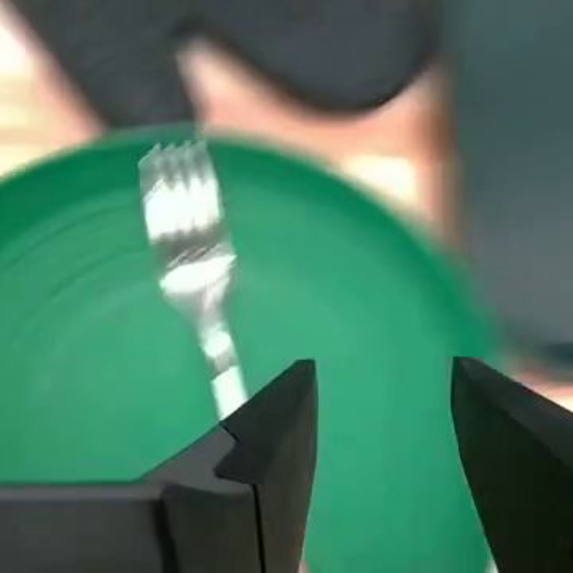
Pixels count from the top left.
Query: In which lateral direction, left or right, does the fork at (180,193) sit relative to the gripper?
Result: Left
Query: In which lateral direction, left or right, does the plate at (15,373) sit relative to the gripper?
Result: Left
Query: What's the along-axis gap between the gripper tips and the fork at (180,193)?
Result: Approx. 13.8 cm
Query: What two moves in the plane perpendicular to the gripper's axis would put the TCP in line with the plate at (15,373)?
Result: Left: 14.1 cm, down: 4.6 cm
